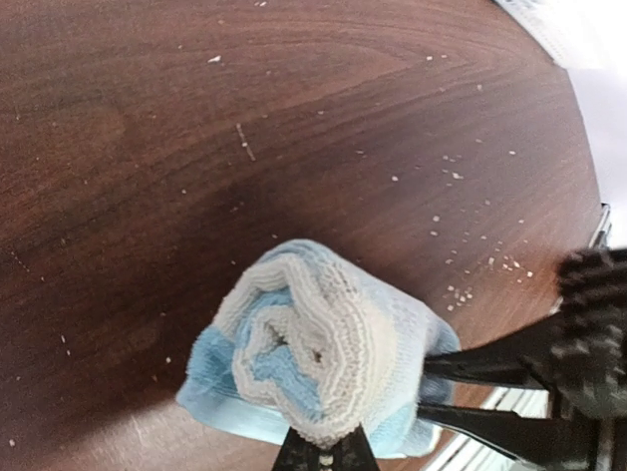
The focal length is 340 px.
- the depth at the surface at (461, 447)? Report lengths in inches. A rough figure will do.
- 9in
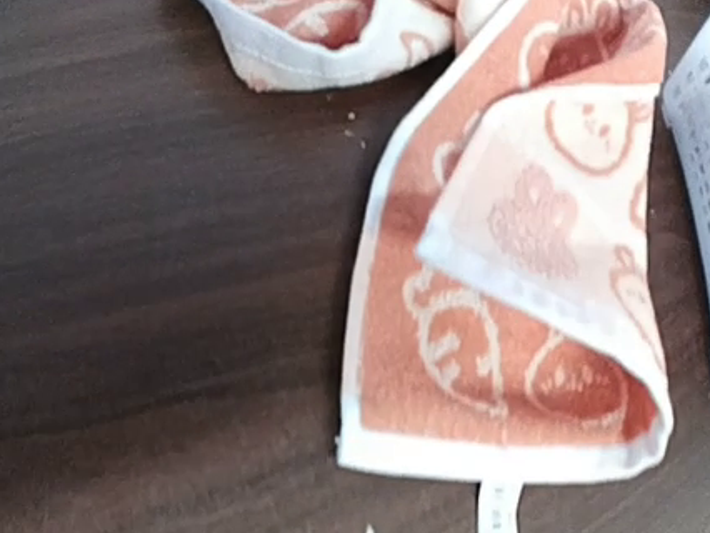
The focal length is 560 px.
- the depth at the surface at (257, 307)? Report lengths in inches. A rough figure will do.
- 7in
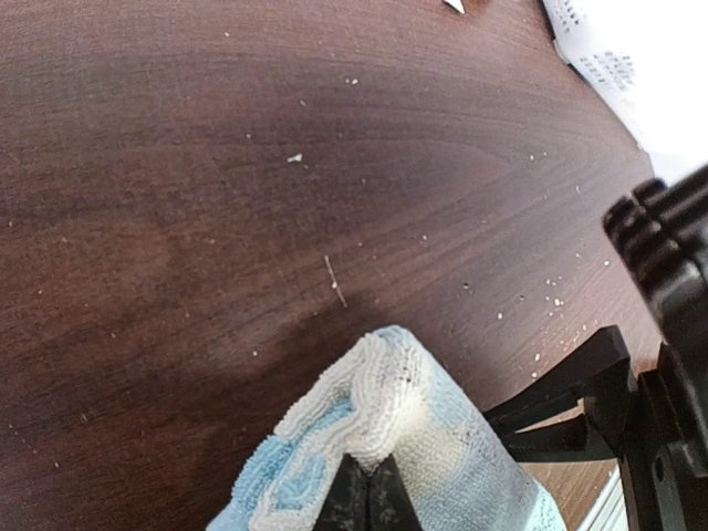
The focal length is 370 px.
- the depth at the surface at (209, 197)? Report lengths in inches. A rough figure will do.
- 4in
